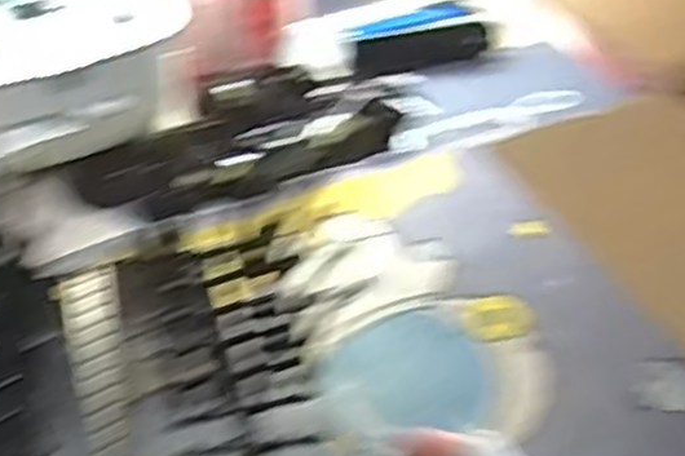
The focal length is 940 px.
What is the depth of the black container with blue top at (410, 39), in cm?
90.9
